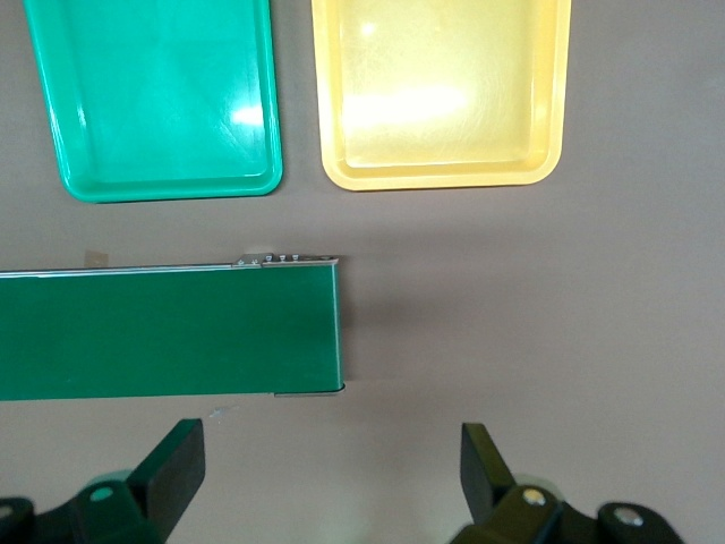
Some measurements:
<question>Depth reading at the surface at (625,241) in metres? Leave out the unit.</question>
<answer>0.534</answer>
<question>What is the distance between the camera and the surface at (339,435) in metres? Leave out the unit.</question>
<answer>0.602</answer>
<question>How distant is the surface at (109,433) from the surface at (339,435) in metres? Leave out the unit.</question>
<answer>0.320</answer>
